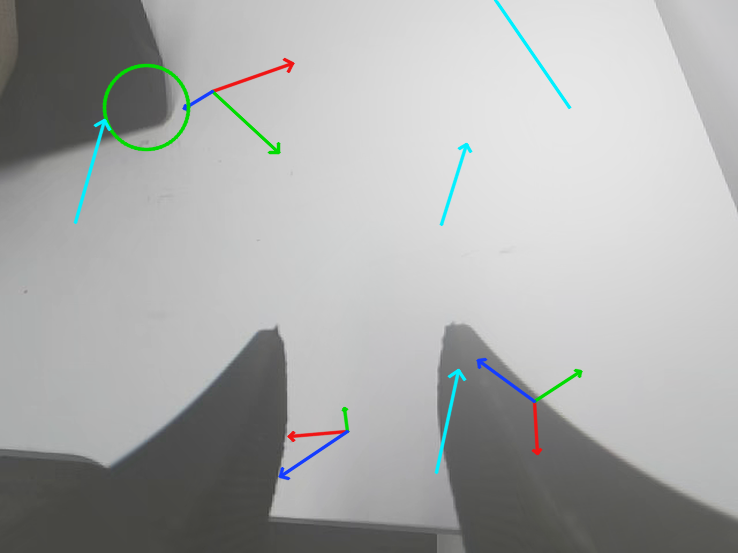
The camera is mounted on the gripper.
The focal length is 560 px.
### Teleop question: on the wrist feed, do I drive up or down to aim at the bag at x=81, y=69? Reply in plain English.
In the camera picture, the vertical way to aim at the bag at x=81, y=69 is up.

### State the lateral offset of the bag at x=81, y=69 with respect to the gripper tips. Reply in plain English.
Measured left/right from the fingertips, the bag at x=81, y=69 sits 188 millimeters to the left.

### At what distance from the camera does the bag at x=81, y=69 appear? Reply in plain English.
In camera coordinates, the bag at x=81, y=69 has a depth of 390 millimeters.

